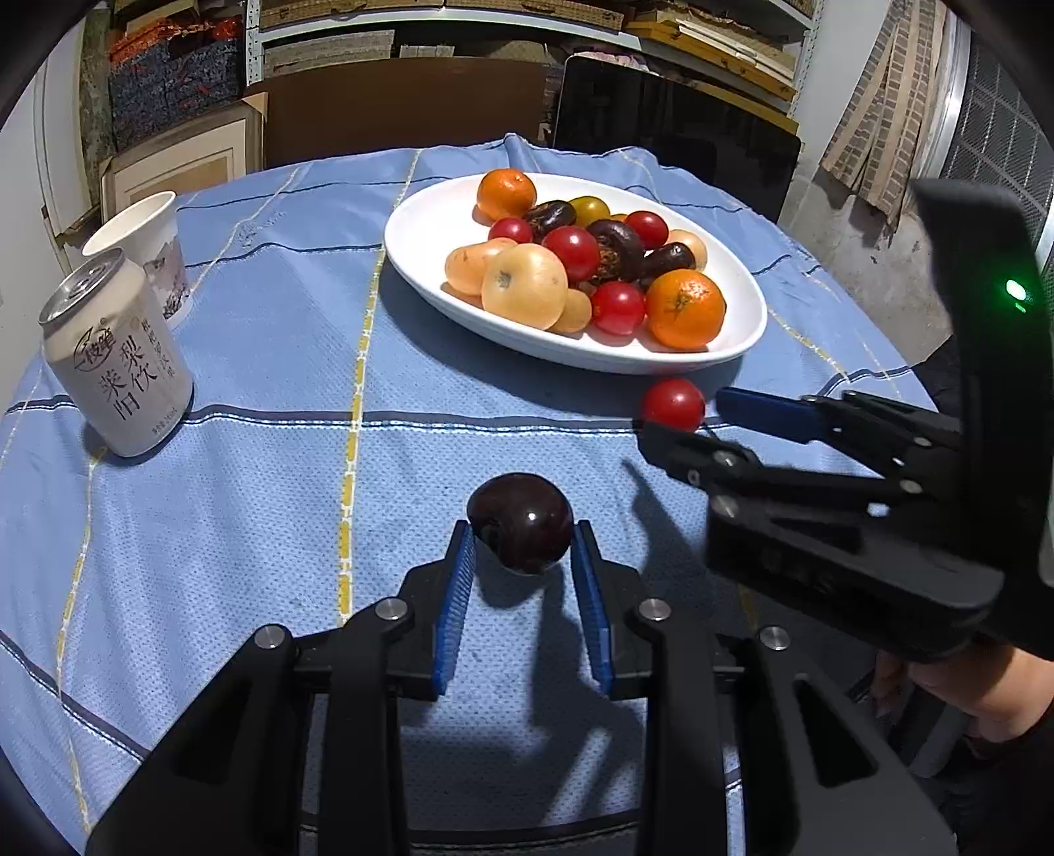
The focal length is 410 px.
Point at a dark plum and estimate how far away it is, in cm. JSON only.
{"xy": [520, 522], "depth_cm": 10.8}
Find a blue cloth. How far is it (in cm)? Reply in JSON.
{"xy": [263, 460], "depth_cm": 14.9}
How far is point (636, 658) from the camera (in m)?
0.067
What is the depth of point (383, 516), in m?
0.144
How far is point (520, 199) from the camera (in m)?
0.268
